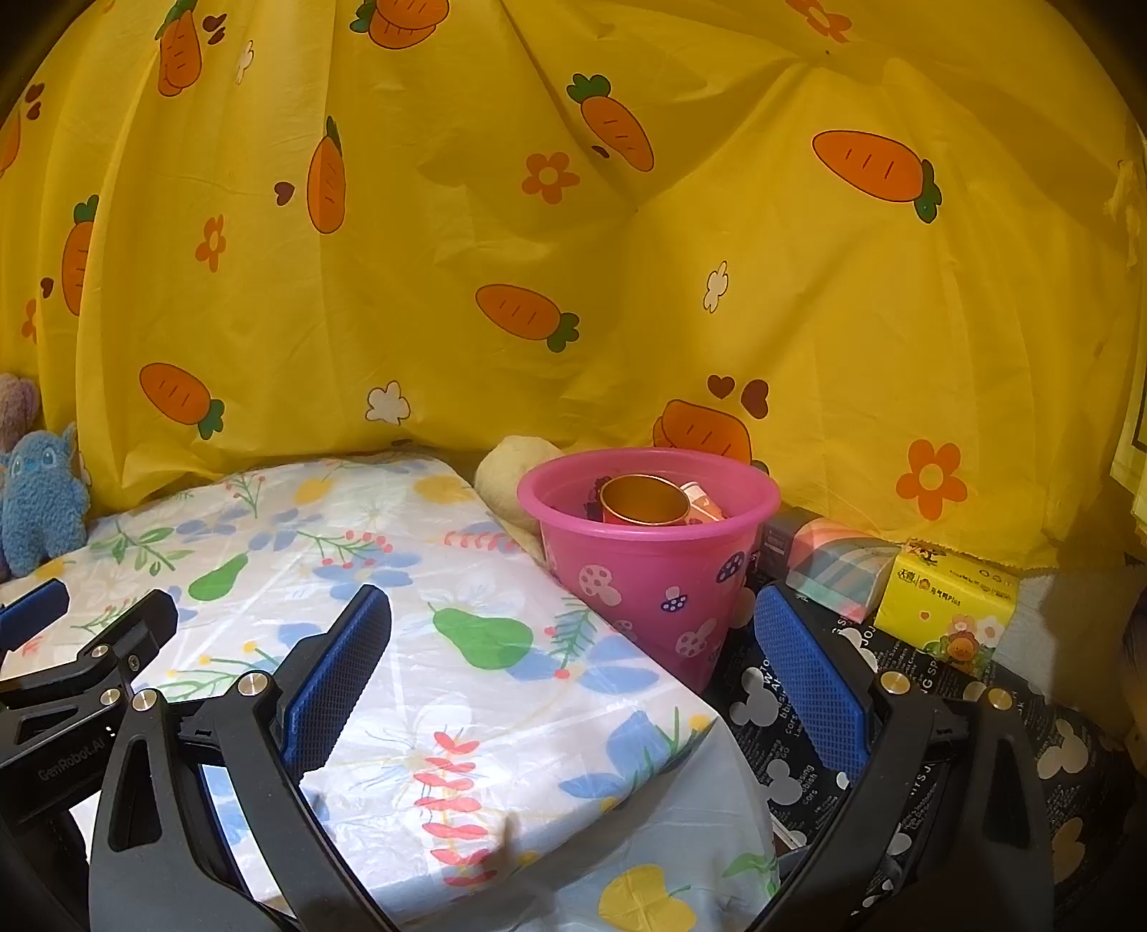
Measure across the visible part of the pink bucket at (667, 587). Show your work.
Actual span ~ 21.0 cm
Edge pixels: (518, 497), (742, 585)
Span in pixels = sqrt((742 - 518)**2 + (585 - 497)**2) = 241 px
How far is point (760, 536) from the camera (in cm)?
47.1
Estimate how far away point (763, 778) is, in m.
0.406
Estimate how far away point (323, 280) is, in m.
0.438
